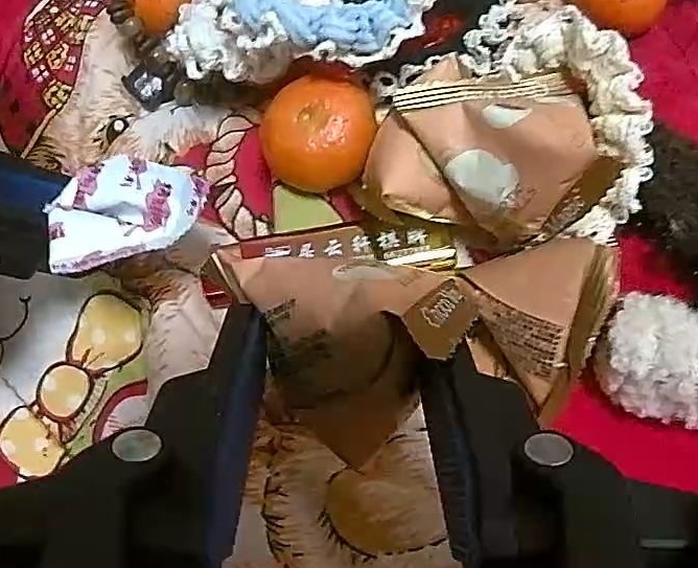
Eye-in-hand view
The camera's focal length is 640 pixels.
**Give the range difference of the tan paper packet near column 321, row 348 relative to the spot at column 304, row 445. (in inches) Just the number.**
-2.3

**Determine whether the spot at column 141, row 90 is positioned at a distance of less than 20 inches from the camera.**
yes

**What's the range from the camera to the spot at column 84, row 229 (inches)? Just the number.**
6.3

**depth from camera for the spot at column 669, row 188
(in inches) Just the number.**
6.2

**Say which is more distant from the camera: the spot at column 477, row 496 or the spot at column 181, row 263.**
spot at column 181, row 263

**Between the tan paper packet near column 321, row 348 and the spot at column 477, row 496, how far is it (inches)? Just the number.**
1.7

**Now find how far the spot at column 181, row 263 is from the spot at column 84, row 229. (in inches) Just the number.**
1.4

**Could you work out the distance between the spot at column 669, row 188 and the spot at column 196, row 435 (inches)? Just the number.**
5.4

